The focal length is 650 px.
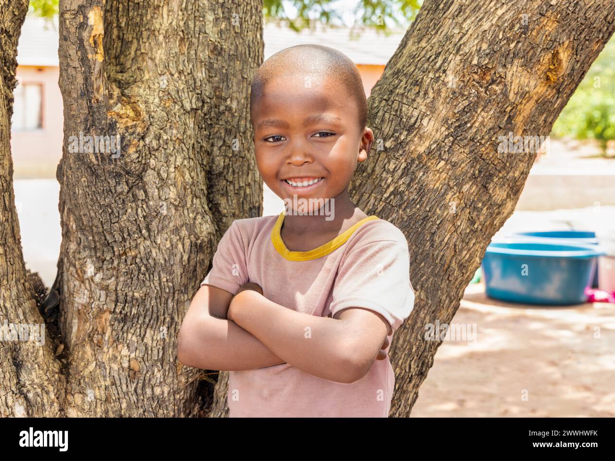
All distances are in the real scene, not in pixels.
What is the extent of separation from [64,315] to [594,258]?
681cm

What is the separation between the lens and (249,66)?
8.03 feet

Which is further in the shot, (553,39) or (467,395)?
(467,395)

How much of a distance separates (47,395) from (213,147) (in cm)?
100

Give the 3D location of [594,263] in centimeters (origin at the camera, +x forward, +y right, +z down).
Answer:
(794, 349, 40)

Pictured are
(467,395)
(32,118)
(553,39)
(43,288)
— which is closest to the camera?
(553,39)

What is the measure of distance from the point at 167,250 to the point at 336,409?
2.60 ft

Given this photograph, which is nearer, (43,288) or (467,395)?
(43,288)

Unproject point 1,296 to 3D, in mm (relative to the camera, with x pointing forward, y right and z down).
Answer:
(2076, -971, 208)

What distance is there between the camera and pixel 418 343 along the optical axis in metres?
2.21

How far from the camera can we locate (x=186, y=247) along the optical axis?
6.98ft

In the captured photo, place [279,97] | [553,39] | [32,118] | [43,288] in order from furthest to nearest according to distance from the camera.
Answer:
[32,118]
[43,288]
[553,39]
[279,97]

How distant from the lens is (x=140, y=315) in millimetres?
2130

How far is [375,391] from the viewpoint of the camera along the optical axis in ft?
5.64

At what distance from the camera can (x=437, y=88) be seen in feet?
6.96

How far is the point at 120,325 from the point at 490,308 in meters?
6.18

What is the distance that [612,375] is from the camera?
216 inches

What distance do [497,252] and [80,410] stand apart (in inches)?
247

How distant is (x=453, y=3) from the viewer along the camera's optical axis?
7.26 feet

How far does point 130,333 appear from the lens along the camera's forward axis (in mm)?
2132

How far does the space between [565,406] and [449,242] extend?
10.8 ft

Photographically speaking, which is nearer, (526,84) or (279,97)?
(279,97)

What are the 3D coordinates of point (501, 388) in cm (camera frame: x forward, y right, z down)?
(522, 155, 126)
